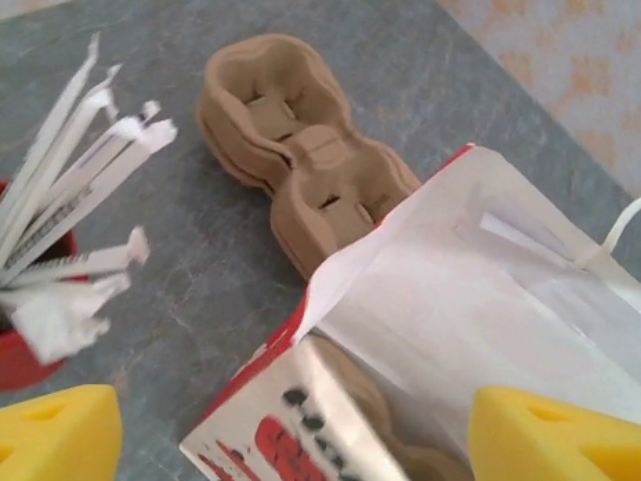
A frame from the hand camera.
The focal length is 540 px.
**Question:** Please tell me whether the point at 632,451 or the point at 112,151 is farther from the camera.
**Answer:** The point at 112,151.

**Question:** Please determine how far apart the point at 632,451 and the point at 112,151 are.
**Answer:** 23.3 centimetres.

**Question:** So how far away from us is the point at 173,328 in this picture?
**Answer:** 40.3 centimetres.

**Question:** The point at 288,364 or the point at 155,156, farther from camera?
**Answer:** The point at 155,156.

